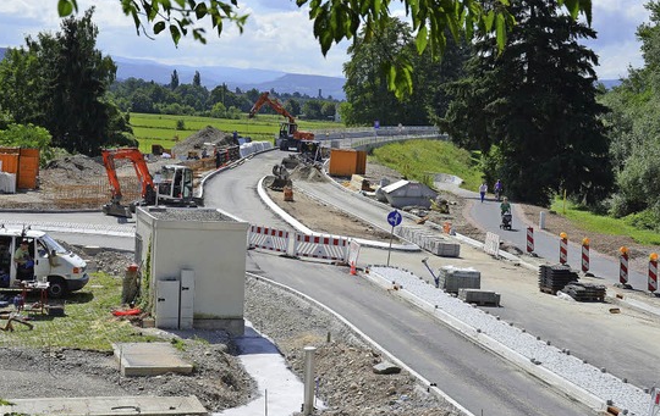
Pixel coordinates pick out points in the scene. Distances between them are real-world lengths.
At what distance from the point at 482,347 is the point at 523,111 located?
125 ft

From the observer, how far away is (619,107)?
245ft

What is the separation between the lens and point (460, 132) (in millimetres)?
63472

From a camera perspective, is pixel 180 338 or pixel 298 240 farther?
pixel 298 240

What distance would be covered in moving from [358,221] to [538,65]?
19.0 m

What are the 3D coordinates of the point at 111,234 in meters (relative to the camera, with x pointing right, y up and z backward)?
(-8.97, -1.11, -39.34)

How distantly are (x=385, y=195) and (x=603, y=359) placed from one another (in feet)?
105

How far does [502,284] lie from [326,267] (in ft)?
20.7

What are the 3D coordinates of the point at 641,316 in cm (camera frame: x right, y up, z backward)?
(954, -334, -2968)

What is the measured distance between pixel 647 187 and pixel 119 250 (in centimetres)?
2943

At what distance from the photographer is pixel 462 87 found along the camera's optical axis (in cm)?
6243

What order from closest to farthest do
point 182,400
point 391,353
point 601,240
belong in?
point 182,400, point 391,353, point 601,240

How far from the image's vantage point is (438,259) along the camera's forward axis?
39.7 m

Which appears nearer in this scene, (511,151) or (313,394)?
(313,394)

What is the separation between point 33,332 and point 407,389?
9479 mm

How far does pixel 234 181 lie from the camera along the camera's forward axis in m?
60.9

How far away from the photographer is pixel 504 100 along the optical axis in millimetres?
59069

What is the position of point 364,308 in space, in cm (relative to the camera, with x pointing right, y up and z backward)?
(102, -294, -2819)

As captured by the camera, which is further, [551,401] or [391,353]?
[391,353]

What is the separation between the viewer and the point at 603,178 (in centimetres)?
5791

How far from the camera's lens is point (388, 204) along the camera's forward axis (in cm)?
5451

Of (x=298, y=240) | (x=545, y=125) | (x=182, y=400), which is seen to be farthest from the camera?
(x=545, y=125)

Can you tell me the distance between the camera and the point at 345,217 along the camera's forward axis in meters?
49.5
